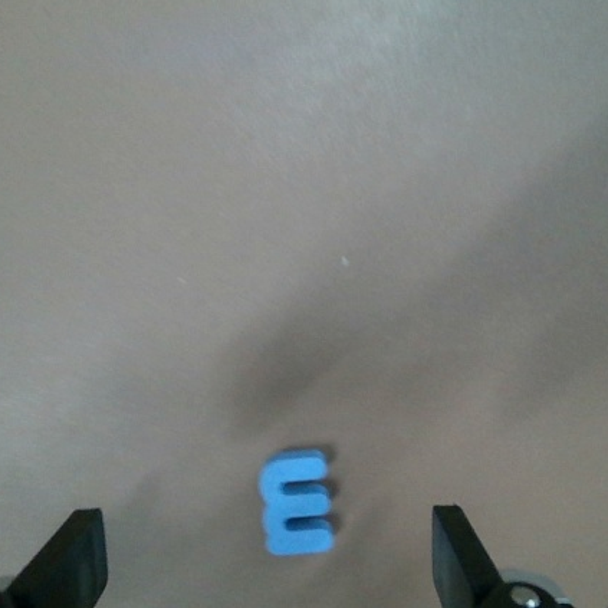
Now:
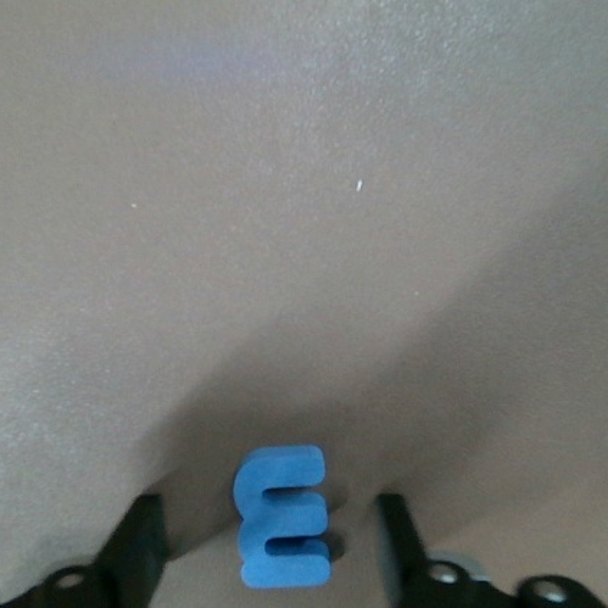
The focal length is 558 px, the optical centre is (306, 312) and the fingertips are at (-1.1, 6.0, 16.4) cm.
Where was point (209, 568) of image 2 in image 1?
[241, 541]
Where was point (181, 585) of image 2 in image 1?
[220, 555]
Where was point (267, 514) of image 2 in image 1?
[284, 501]
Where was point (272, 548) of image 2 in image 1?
[289, 525]
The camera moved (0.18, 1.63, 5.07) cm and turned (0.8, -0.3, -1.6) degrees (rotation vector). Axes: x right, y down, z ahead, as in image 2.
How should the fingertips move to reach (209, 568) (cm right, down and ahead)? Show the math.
Match in image 1: (241, 541)
Lens distortion: small
Without the rotation = (241, 541) rotated by (-0.8, 0.3, 1.6) degrees = (237, 548)
Parallax in x = 237 - 209 = 28 px
Pixels from centre = 237 - 306 = -69 px
Depth = (focal length · move right - pixels from centre · move ahead) / parallax = (558 · 0.18 - (-69) · 5.07) / 28 = (100.44 - (-349.83)) / 28 = 450.27 / 28 = 16.1 cm
Right of the camera = (x - centre x) · depth / focal length = (209 - 306) · 16.1 / 558 = -2.8 cm
Down from the camera = (y - centre y) · depth / focal length = (568 - 312) · 16.1 / 558 = 7.4 cm
From the fingertips = (right, down, depth) - fingertips = (-2.8, 7.4, 16.1) - (-1.1, 6.0, 16.4) = (-1.7, 1.4, -0.3) cm
Would closing now pinch that exact spot? maybe
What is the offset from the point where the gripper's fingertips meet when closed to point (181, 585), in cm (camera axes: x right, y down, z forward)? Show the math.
Match in image 1: (220, 555)
Lens distortion: small
Without the rotation = (220, 555) rotated by (-0.8, 0.3, 1.6) degrees = (216, 562)
Parallax in x = 216 - 181 = 35 px
Pixels from centre = 216 - 306 = -90 px
Depth = (focal length · move right - pixels from centre · move ahead) / parallax = (558 · 0.18 - (-90) · 5.07) / 35 = (100.44 - (-456.3)) / 35 = 556.74 / 35 = 15.9 cm
Right of the camera = (x - centre x) · depth / focal length = (181 - 306) · 15.9 / 558 = -3.6 cm
Down from the camera = (y - centre y) · depth / focal length = (585 - 312) · 15.9 / 558 = 7.8 cm
From the fingertips = (right, down, depth) - fingertips = (-3.6, 7.8, 15.9) - (-1.1, 6.0, 16.4) = (-2.5, 1.8, -0.5) cm
Would closing now pinch that exact spot? maybe
